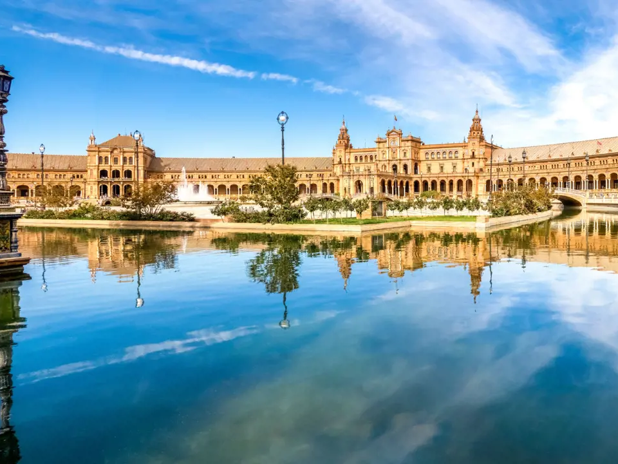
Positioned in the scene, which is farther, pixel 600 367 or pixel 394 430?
pixel 600 367

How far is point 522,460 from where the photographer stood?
3.86m

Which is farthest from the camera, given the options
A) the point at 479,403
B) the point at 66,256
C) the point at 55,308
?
the point at 66,256

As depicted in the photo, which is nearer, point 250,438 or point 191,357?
point 250,438

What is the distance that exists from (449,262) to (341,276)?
393cm

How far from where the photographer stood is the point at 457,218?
31892 millimetres

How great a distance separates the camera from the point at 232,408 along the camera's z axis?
4.99m

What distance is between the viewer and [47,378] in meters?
6.03

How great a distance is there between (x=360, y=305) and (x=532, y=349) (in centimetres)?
342

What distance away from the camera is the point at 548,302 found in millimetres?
9002

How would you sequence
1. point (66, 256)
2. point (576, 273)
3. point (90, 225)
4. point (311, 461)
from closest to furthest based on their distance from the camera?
1. point (311, 461)
2. point (576, 273)
3. point (66, 256)
4. point (90, 225)

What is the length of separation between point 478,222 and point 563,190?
45.4 metres

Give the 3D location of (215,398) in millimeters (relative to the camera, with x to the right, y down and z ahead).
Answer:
(-929, 1687, 5243)

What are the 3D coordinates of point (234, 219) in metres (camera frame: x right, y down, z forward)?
(-4.37, -0.75, 30.82)

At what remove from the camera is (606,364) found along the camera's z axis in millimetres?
5731

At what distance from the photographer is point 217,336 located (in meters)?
7.40

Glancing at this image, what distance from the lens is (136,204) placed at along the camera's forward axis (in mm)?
35085

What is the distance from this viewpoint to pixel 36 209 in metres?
43.8

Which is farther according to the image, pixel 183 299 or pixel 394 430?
pixel 183 299

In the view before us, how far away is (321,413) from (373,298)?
5.08m

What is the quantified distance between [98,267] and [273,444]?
39.7 feet

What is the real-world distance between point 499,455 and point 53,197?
47206 mm

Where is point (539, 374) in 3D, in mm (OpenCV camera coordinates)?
(2632, 1621, 5540)
